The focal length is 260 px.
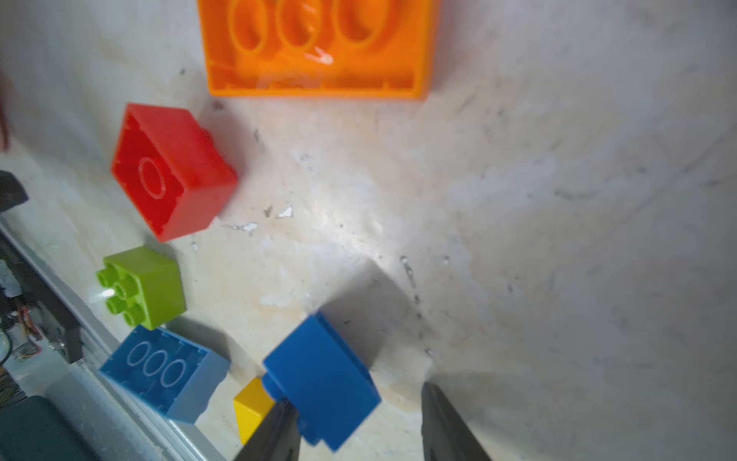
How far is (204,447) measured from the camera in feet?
0.72

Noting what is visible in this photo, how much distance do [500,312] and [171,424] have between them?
29.0cm

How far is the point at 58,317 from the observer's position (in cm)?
23.8

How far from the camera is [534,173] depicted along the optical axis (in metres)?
0.06

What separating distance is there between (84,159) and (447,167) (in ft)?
0.71

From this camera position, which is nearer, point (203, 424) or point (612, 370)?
point (612, 370)

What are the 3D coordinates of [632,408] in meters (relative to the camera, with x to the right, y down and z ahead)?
(0.070, 0.039, 0.066)

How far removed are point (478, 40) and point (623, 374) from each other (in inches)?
3.29

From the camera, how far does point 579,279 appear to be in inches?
2.48

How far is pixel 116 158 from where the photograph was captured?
92 mm

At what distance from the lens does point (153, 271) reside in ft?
0.43

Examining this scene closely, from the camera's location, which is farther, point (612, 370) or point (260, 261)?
point (260, 261)

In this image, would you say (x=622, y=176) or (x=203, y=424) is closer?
(x=622, y=176)

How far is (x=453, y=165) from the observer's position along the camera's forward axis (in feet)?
0.22

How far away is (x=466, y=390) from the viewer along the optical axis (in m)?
0.09

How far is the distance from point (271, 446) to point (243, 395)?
83 mm

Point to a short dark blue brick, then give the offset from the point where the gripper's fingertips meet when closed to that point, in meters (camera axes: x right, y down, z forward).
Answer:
(323,378), offset (-0.014, -0.010, -0.012)

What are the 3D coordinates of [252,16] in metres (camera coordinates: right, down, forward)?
(-0.030, -0.057, 0.069)
